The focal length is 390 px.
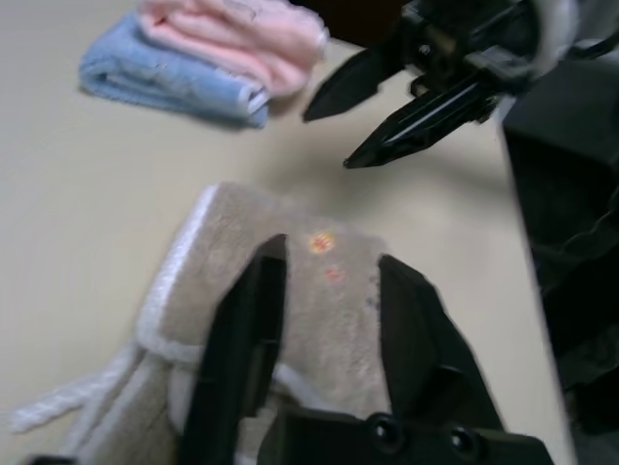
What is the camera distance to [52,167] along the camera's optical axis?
27.0 cm

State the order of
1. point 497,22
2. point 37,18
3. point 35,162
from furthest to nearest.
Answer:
point 37,18 → point 35,162 → point 497,22

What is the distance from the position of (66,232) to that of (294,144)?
19.7cm

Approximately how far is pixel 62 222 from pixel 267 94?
0.195 m

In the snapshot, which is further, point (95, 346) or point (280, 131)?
point (280, 131)

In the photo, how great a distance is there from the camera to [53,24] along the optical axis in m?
0.397

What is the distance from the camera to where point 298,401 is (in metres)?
0.188

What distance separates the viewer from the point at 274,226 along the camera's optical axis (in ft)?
0.897

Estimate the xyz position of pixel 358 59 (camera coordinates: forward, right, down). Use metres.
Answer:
(0.219, 0.028, -0.099)

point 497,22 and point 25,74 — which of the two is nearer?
point 497,22

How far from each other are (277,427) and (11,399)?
175 mm

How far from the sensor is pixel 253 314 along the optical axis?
0.090 meters

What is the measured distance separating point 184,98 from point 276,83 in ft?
0.268

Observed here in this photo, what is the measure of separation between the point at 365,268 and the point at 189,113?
0.697 feet

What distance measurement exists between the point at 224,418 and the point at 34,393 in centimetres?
15.9

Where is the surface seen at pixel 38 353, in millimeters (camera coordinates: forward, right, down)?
(187, -133, 59)

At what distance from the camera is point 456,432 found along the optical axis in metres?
0.062

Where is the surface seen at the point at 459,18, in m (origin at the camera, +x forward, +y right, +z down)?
(0.191, 0.075, -0.107)

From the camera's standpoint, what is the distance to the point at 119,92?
33.2cm

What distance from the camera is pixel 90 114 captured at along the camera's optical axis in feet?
1.039

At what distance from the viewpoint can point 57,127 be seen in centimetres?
29.9

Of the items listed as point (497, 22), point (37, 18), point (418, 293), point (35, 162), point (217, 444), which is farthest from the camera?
point (37, 18)
